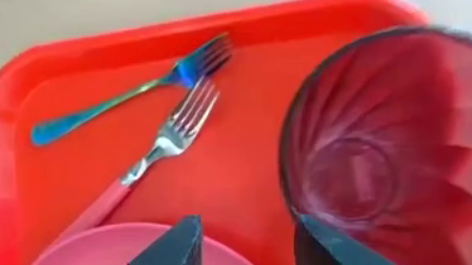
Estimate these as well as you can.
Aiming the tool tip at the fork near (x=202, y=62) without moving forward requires two centimetres to the left and two centimetres up.
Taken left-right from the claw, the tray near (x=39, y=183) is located sixteen centimetres to the left.
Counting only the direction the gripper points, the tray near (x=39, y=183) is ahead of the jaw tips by twenty-two centimetres.
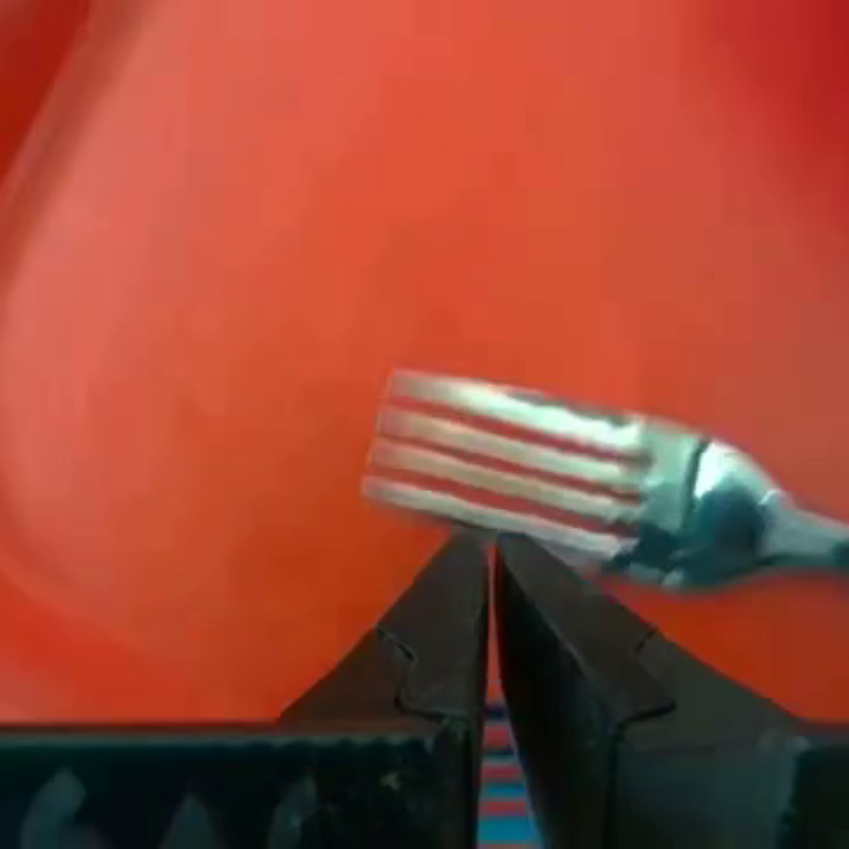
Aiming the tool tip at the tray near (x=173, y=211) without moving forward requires six centimetres to the left and four centimetres up.
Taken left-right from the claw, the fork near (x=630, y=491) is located three centimetres to the right.
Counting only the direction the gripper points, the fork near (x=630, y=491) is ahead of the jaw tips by four centimetres.
